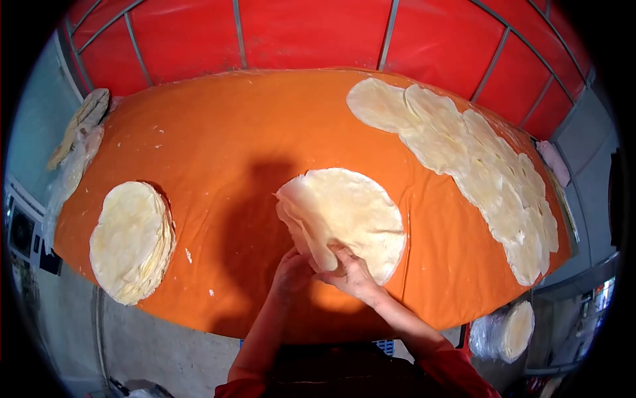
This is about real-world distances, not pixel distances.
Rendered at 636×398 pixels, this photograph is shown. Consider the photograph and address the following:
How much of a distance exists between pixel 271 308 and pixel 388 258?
0.32m

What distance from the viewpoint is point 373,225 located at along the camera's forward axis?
548mm

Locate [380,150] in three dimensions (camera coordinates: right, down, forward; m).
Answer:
(0.231, -0.175, 0.675)

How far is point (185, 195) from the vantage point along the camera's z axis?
548 mm

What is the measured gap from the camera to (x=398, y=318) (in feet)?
1.01

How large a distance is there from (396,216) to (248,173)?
46.3cm

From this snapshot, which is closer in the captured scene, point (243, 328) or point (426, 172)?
point (243, 328)

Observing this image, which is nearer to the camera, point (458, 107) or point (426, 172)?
point (426, 172)

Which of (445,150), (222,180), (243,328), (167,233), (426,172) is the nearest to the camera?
(243,328)

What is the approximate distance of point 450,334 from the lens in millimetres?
1079

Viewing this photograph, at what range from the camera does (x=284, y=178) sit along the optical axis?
0.60 meters

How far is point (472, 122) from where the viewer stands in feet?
2.94

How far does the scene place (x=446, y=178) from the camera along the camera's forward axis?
0.65 m

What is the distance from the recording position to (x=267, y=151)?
0.65m

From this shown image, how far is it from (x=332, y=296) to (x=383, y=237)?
0.695 ft

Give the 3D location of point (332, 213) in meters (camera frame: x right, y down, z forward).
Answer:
(0.048, 0.034, 0.555)

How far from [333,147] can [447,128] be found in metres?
0.64

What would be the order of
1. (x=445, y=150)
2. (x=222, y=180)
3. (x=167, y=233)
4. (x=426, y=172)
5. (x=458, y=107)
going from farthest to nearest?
(x=458, y=107)
(x=445, y=150)
(x=426, y=172)
(x=222, y=180)
(x=167, y=233)

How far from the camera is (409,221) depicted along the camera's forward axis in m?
0.56

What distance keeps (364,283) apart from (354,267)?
0.04 metres

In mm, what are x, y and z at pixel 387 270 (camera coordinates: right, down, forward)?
(191, 184, 487)

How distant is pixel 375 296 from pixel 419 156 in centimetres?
56.8
